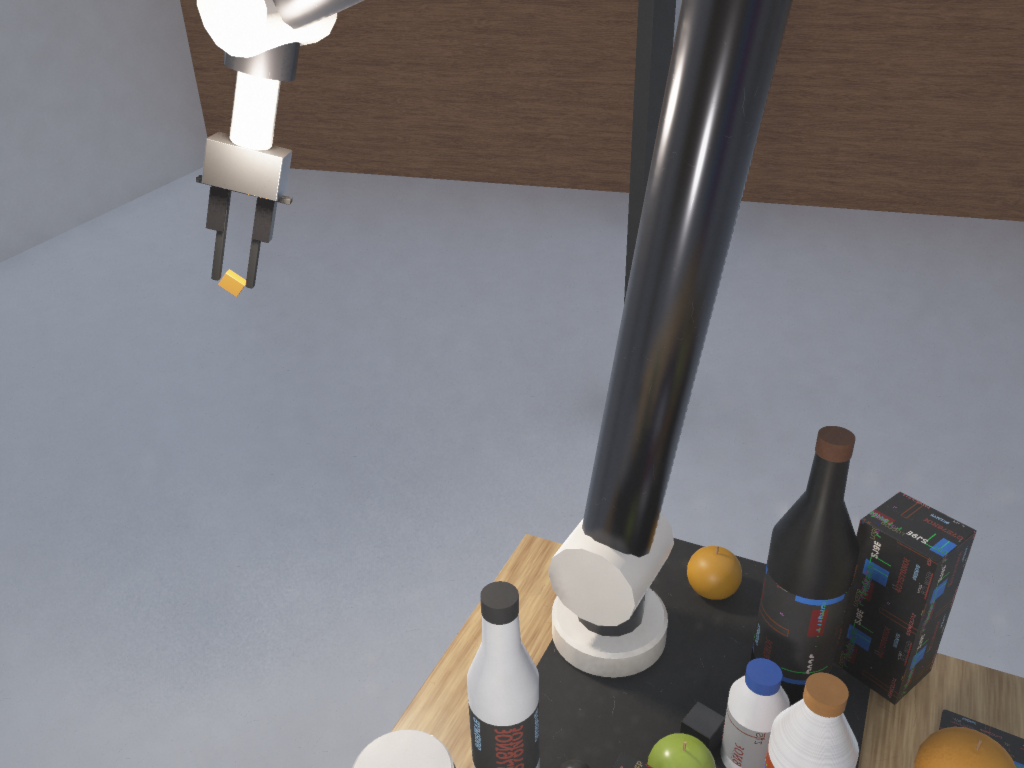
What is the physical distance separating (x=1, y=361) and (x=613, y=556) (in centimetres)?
266.6

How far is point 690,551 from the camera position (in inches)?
40.94

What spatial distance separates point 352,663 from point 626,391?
116.4 cm

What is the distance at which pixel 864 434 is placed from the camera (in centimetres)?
231.5

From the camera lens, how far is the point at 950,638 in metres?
1.691

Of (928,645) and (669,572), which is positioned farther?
(669,572)

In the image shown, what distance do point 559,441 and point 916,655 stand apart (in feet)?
5.006

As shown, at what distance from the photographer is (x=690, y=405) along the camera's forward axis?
2463 mm

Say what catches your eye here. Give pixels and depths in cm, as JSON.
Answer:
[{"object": "bottle", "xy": [752, 714], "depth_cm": 73.6}]

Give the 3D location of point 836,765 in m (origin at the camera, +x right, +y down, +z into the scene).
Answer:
(0.239, 0.281, 0.629)

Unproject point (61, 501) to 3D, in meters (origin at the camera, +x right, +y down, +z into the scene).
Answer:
(-1.130, 0.295, 2.138)

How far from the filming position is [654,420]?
0.729 m

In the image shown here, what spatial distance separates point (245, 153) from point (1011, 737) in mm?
957

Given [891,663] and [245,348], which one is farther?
[245,348]

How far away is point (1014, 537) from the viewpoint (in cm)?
194.3

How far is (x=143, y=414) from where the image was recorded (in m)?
2.487

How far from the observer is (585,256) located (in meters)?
3.462

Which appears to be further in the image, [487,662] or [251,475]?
[251,475]
